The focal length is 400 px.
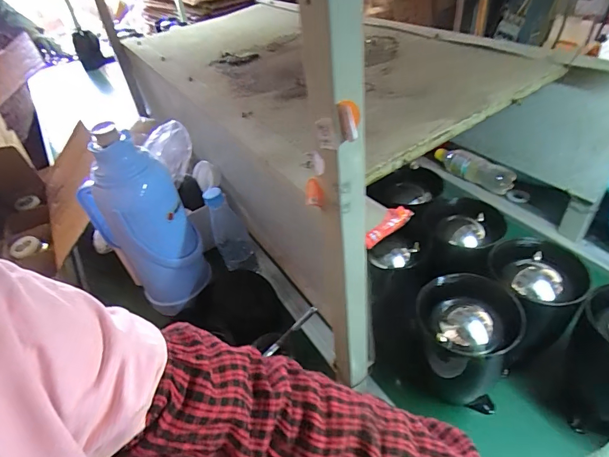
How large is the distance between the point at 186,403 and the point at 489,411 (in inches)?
19.87

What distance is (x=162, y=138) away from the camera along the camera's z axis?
0.88 m

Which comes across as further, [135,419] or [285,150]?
[285,150]

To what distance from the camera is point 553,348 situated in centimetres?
59.4

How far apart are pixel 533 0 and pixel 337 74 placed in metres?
1.08

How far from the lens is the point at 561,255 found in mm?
599

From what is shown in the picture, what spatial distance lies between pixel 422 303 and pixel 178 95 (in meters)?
0.66

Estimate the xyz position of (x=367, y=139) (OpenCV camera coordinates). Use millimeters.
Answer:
(92, -129, 587)

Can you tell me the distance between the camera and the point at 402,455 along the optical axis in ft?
1.09

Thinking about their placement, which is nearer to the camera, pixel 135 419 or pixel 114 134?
pixel 135 419

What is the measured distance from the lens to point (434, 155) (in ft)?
3.52

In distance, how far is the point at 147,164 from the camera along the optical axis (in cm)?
64.3

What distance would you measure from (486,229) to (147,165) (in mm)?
570

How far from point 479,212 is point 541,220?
325 millimetres

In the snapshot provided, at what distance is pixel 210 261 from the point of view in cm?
88.4

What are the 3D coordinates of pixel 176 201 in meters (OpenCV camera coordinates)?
(-0.221, -0.046, 0.693)

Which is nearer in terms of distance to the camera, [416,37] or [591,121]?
[591,121]

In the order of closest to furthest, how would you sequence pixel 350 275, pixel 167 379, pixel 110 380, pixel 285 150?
pixel 110 380
pixel 167 379
pixel 350 275
pixel 285 150

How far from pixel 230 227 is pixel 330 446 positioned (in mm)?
506

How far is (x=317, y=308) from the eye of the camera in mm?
710

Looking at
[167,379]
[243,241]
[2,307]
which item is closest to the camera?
[2,307]

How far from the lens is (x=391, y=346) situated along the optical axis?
707mm

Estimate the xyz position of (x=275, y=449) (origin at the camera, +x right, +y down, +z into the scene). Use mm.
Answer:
(-25, 186, 337)
